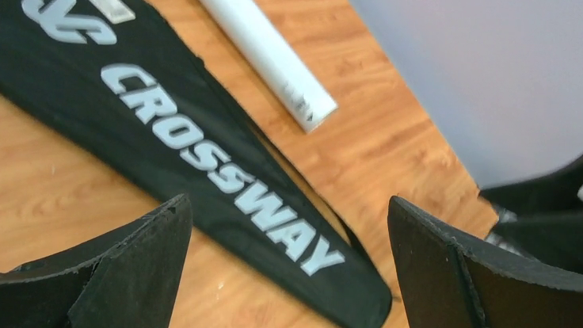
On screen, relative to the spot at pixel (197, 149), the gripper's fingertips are lower.
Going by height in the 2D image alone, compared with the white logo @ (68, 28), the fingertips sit lower.
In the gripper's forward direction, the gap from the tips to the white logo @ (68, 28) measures 301 mm.
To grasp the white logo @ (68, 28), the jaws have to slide left.
